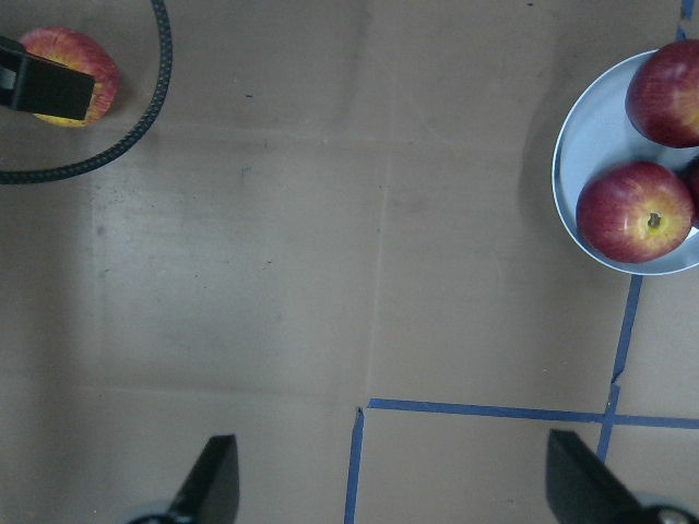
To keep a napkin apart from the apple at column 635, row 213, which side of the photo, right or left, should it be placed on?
left
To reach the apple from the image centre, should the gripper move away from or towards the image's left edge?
away from
